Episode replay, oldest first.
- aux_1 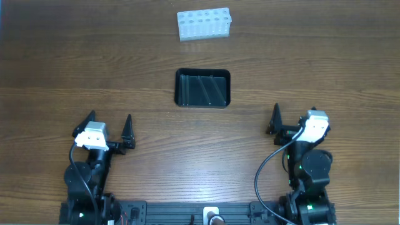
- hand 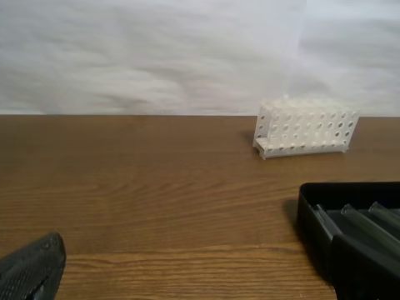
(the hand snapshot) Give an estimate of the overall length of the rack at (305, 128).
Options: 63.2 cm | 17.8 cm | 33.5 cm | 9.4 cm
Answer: 17.8 cm
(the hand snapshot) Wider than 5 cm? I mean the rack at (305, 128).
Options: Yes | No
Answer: Yes
